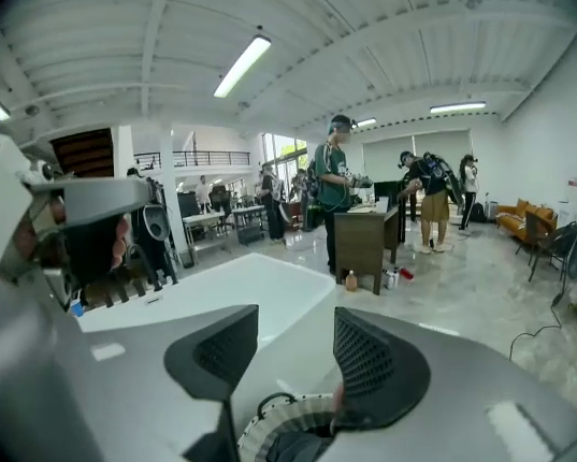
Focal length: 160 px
Question: What depth would a depth sensor at the camera report for the bathtub seen at [208, 284]?
Answer: That's 0.88 metres.

Question: Estimate the real-world distance between the wooden desk seen at [364, 240] and the bathtub seen at [208, 284].
Answer: I get 1.22 metres.

Question: how far the spot at [307, 244] from the spot at [283, 171]
Answer: Estimated: 2.96 metres.

Question: When you look at this photo, can you tell me which of the two, the spot at [334, 82] or the spot at [436, 297], is positioned farther away from the camera that took it?
Answer: The spot at [334, 82].

Question: depth from camera for the wooden desk seen at [364, 240]
Answer: 1.30 metres or so.

Question: Compare the spot at [178, 206] with the spot at [330, 280]: which one is closer to the camera?
Answer: The spot at [330, 280].

Question: Are the camera and the spot at [283, 171] separated by more than 7 metres? Reply YES or NO.
Answer: NO.

Question: In this photo, does the spot at [307, 244] lie less than 2 metres from the point the shot was taken from? Reply YES or NO.
Answer: NO.

